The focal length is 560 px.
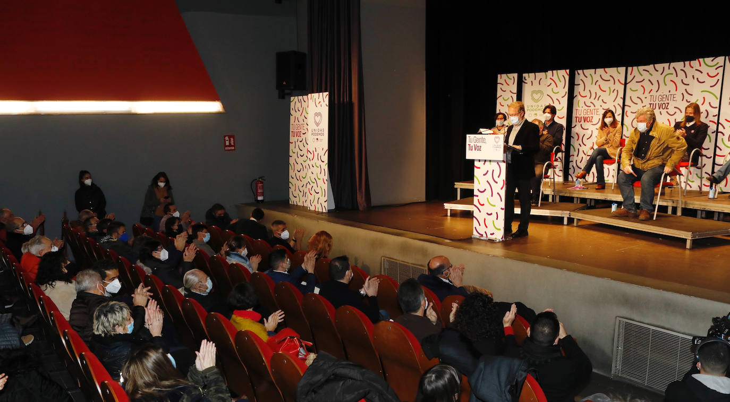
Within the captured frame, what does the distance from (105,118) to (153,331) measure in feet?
19.5

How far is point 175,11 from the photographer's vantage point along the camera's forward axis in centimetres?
875

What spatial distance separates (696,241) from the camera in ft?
18.7

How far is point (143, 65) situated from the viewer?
855 centimetres

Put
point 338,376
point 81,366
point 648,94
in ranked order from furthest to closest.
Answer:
point 648,94, point 81,366, point 338,376

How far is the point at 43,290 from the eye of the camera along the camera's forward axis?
14.0 ft

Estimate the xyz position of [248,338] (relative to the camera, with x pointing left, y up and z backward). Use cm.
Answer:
(59, -69, -284)

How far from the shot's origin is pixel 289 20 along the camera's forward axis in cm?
964

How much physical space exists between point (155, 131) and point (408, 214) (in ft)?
13.5

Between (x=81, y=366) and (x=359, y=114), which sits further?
(x=359, y=114)

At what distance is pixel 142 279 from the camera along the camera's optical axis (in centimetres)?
439

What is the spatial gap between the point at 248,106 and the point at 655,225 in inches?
253

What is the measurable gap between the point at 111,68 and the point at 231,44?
187 cm

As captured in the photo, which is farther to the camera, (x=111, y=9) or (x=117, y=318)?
(x=111, y=9)

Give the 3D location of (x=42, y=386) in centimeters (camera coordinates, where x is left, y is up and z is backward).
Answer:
(155, -89, -271)

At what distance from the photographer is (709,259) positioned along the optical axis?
4.91 meters

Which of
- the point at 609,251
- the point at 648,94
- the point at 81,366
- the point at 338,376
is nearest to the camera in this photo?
the point at 338,376

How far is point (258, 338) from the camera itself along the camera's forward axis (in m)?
2.87

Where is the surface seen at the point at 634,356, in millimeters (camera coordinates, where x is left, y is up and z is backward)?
(-1914, -1101, -4008)

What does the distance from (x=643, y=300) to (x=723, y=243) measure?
2277 mm

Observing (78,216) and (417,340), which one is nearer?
(417,340)

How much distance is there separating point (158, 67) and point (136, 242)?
14.0 ft

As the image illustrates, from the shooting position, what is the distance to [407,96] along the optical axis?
29.7 feet
